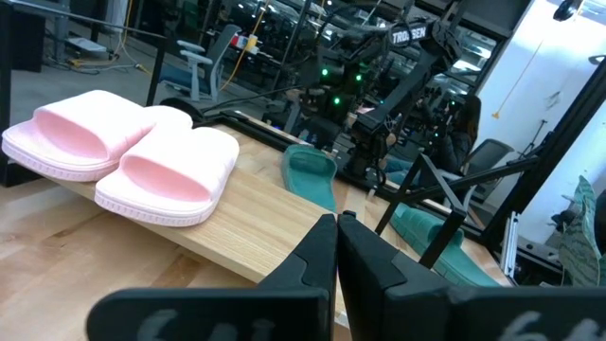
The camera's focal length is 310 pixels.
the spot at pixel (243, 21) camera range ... 3.35 meters
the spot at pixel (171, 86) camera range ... 2.42 meters
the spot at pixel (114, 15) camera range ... 3.50 meters
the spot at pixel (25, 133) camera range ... 0.29 meters
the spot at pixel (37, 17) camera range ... 2.22 meters
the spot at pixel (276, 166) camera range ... 0.68 meters
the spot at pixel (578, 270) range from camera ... 0.31 meters
